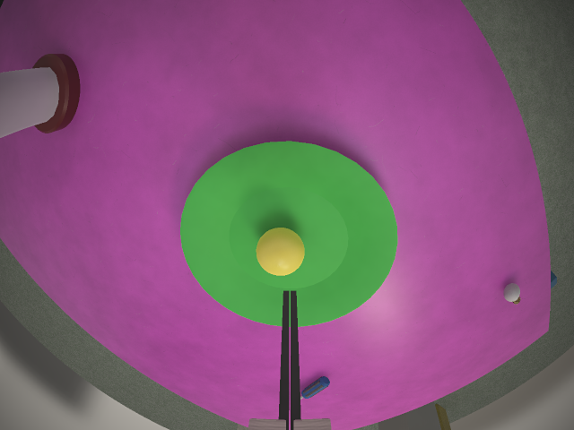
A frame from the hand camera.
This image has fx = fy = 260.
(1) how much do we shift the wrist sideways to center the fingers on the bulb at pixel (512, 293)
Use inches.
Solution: Right: 11.9 in
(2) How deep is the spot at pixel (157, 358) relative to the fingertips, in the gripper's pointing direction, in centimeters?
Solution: About 14.5 cm
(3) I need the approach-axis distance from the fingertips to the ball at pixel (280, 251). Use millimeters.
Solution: About 47 mm
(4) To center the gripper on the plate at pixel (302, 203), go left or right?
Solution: Right
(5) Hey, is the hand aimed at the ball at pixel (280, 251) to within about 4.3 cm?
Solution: Yes
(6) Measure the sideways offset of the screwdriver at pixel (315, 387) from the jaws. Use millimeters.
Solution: Right: 43 mm
